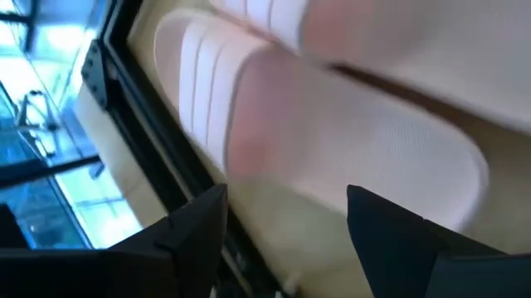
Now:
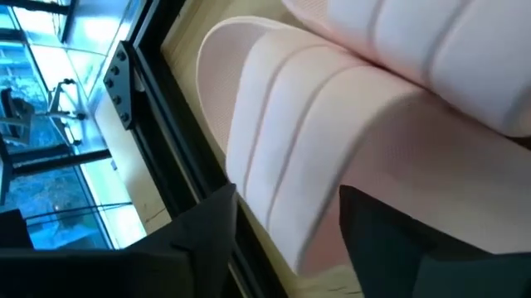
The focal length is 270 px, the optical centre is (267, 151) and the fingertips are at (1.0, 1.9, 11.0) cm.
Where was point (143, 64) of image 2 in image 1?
[113, 56]
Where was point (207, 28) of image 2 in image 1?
[158, 22]
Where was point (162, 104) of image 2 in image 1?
[132, 87]
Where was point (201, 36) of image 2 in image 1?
[157, 30]
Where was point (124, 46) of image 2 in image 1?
[96, 43]
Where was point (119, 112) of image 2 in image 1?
[96, 98]
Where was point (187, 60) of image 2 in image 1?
[148, 50]
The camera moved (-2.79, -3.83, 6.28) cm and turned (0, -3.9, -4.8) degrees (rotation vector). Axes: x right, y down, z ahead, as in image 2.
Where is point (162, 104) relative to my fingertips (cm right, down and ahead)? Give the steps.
In image 1: (132, 87)
Lens distortion: small
With the camera's turn undone = (132, 87) rotated by (0, 3.9, 4.8) degrees = (160, 79)
Parallax in y = 79 - 104 = -25 px
Pixels from centre = 79 - 151 = -72 px
Depth = (focal length * move down - pixels from centre * move ahead) / parallax = (270 * (-3.83) - (-72) * 6.28) / (-25) = (-1034.1 - (-452.16)) / (-25) = -581.94 / (-25) = 23.3 cm
Right of the camera = (x - centre x) * depth / focal length = (162 - 267) * 23.3 / 270 = -9.1 cm
Down from the camera = (y - centre y) * depth / focal length = (104 - 151) * 23.3 / 270 = -4.1 cm
Offset = (right, down, depth) - fingertips = (-9.1, -4.1, 23.3) - (1.0, 1.9, 11.0) = (-10.1, -6.0, 12.3) cm
Would the fingertips close on that exact spot? no
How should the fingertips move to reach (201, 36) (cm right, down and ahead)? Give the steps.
In image 1: (157, 30)
Lens distortion: small, but the point shifts too little to triangulate reliably
Estimated depth ≈ 20.1 cm
Right of the camera = (x - centre x) * depth / focal length = (201 - 267) * 20.1 / 270 = -4.9 cm
Down from the camera = (y - centre y) * depth / focal length = (36 - 151) * 20.1 / 270 = -8.6 cm
Offset = (right, down, depth) - fingertips = (-4.9, -8.6, 20.1) - (1.0, 1.9, 11.0) = (-5.9, -10.5, 9.1) cm
Would the fingertips close on that exact spot? no
